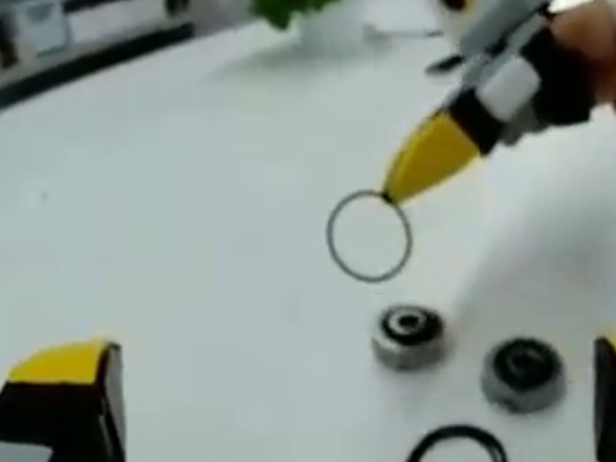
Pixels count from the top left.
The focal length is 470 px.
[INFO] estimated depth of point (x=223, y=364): 27.1 cm
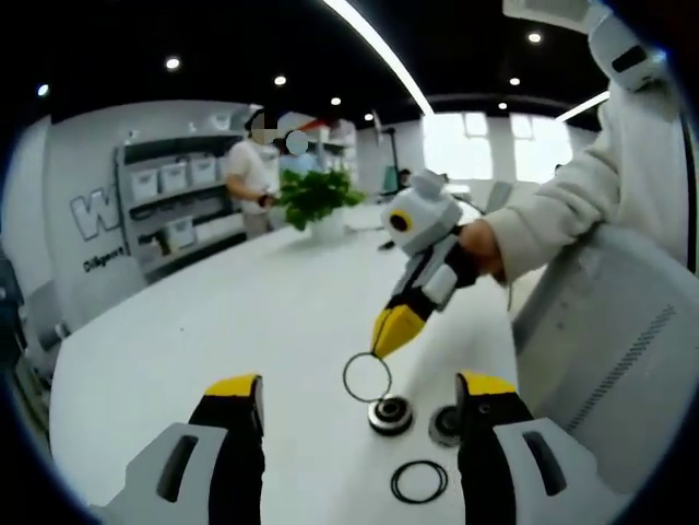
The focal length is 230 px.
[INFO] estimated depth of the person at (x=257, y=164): 132.5 cm
